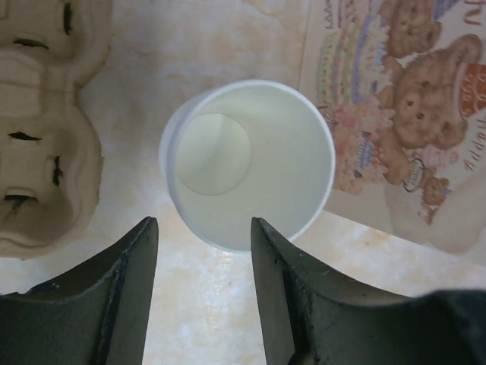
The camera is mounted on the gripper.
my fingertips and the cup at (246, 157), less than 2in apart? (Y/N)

N

